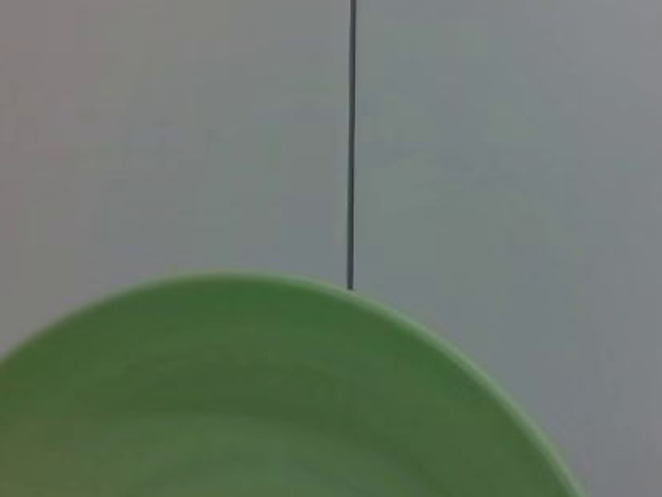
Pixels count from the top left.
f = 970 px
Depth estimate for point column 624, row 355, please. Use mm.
Roughly 452 mm.
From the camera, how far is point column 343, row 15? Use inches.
The camera is 23.3 in from point column 343, row 15.
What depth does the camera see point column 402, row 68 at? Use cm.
It's 56.0 cm away.
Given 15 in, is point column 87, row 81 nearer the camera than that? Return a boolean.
false
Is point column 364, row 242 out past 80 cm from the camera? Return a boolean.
false
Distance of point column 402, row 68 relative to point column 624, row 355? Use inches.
8.3 in or so.
